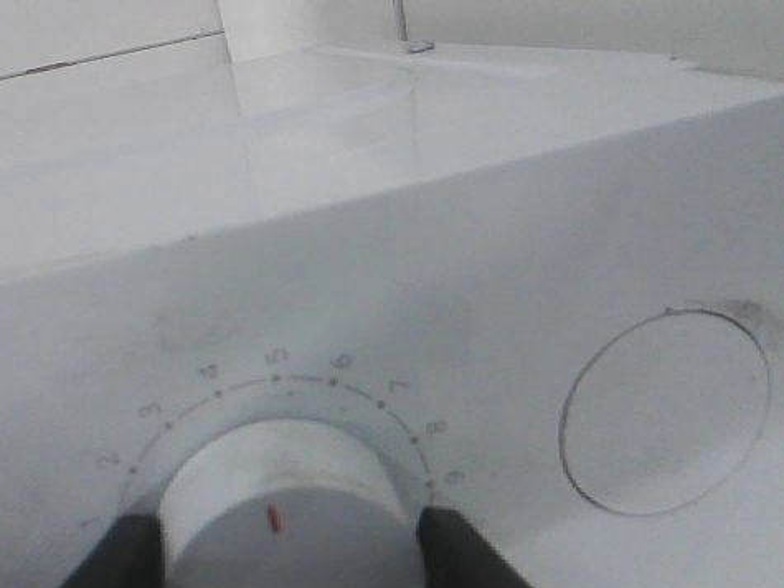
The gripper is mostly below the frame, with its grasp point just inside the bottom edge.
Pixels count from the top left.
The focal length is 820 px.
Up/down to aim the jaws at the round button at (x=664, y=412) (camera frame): up
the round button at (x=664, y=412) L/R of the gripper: right
